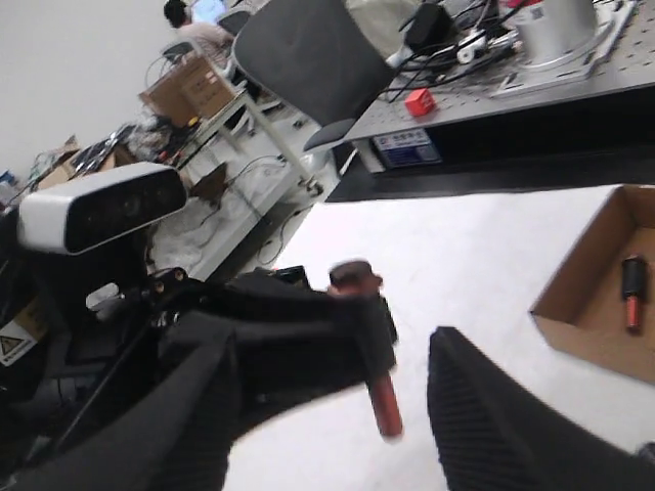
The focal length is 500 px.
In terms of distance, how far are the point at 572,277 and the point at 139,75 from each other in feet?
12.54

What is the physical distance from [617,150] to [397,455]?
0.42 meters

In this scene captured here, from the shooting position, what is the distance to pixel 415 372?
493 mm

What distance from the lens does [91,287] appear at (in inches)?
9.92

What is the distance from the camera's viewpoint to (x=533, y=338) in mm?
446

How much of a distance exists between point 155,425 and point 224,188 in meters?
2.90

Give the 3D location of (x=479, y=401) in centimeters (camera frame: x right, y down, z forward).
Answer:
(2.7, 3.3, 9.3)

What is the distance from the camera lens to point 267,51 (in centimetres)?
154.8

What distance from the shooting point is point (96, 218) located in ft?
0.78

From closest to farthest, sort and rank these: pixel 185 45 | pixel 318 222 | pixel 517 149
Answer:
pixel 517 149 → pixel 318 222 → pixel 185 45

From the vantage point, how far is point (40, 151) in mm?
3415

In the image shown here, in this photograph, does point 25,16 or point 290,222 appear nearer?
point 290,222

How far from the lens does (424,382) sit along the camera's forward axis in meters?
0.48

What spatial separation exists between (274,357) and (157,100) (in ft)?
7.81

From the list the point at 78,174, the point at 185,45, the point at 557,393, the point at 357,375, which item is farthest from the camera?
the point at 185,45

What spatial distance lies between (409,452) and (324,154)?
4.042 ft

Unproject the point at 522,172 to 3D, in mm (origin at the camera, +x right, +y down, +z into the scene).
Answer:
(247, -67, 650)

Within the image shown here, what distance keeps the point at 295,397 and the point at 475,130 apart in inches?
24.21

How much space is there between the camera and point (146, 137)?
233.0 centimetres

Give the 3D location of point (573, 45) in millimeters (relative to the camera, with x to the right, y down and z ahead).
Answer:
(302, -222, 628)

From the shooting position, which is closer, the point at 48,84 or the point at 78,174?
the point at 78,174

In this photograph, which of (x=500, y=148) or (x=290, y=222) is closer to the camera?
(x=500, y=148)

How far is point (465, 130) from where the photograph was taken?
0.73 m
